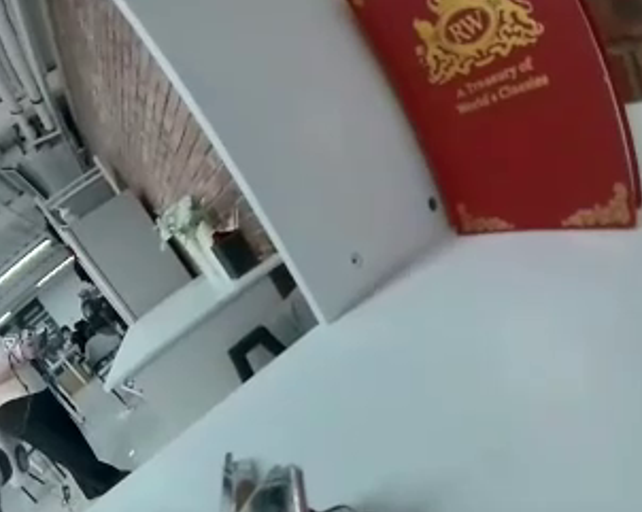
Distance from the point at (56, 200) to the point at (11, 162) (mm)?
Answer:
about 997mm
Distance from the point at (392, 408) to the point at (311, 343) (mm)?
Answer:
about 124mm
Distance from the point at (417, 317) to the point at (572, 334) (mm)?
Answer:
about 107mm
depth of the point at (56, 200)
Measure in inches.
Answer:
about 86.2in
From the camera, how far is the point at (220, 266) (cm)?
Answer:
about 101.9cm
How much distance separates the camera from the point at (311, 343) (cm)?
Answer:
about 27.4cm
